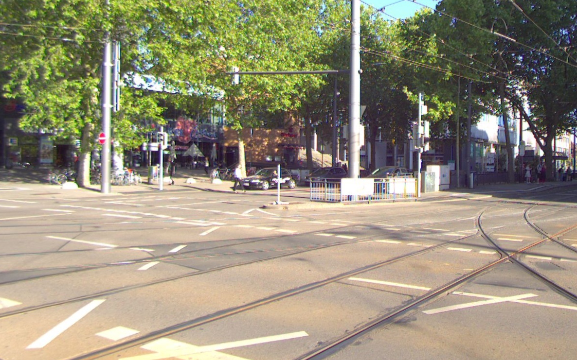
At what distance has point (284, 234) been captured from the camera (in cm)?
1109

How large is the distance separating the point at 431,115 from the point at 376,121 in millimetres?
27447

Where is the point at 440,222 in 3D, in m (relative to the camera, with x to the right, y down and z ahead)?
(4.35, 1.17, 13.27)

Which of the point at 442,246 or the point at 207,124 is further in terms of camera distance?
the point at 207,124

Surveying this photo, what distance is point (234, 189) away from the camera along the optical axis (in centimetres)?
2833

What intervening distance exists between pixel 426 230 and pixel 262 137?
6160 cm

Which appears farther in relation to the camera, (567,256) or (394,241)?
(394,241)

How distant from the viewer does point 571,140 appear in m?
59.3

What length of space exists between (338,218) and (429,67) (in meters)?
18.3

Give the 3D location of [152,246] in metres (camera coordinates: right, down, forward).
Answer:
(-2.58, 1.22, 9.76)

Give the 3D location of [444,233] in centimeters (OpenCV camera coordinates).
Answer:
(372, 124, 1105)

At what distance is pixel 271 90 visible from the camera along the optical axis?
38505 millimetres

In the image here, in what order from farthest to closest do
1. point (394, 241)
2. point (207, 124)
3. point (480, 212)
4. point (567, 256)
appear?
point (207, 124) > point (480, 212) > point (394, 241) > point (567, 256)

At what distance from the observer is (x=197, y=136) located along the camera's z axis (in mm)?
69546

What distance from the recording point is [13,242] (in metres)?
10.4

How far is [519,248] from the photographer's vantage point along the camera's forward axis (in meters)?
8.91

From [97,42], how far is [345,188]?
14818 mm

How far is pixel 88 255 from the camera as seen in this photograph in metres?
8.89

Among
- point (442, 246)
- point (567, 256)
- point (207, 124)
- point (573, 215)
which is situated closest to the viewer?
point (567, 256)

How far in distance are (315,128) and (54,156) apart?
34.3 meters

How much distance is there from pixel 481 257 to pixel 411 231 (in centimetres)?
344

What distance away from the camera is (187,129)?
68.4m
